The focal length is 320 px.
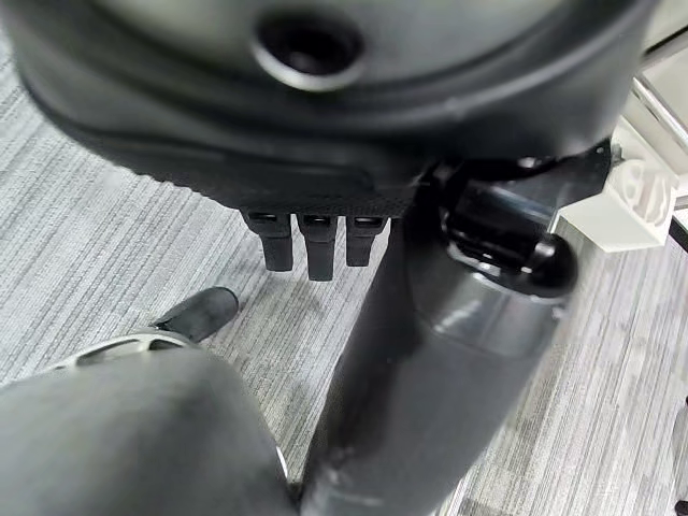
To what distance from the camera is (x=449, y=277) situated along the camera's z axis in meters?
0.066

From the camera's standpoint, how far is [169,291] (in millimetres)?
566

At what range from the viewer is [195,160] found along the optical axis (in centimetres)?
6.2

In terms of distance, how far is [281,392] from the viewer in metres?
0.623

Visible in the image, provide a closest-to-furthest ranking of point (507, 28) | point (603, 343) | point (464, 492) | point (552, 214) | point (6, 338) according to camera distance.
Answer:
point (507, 28)
point (552, 214)
point (6, 338)
point (464, 492)
point (603, 343)

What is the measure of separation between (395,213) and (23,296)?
2.223 ft

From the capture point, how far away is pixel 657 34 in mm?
603

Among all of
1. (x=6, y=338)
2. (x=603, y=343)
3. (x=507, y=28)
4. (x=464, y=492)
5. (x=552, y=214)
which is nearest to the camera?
(x=507, y=28)

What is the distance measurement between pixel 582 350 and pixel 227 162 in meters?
1.061

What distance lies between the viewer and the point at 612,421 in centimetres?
90.2

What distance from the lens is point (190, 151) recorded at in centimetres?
6.0

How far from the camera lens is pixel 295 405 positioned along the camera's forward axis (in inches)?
24.83

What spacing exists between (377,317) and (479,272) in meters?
0.028

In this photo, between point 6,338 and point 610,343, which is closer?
point 6,338

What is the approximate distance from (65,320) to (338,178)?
0.656 m

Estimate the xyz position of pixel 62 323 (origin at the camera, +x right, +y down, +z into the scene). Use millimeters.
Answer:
(-472, 84, 516)

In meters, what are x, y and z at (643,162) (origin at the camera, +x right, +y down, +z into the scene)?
(0.679, -0.256, 0.773)

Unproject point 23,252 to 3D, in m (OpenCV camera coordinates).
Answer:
(-0.524, -0.028, 0.502)

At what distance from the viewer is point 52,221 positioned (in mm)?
516

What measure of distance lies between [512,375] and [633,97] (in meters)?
0.984

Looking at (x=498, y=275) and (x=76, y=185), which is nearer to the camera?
(x=498, y=275)

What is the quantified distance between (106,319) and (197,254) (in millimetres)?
173

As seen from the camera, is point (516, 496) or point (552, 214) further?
point (516, 496)
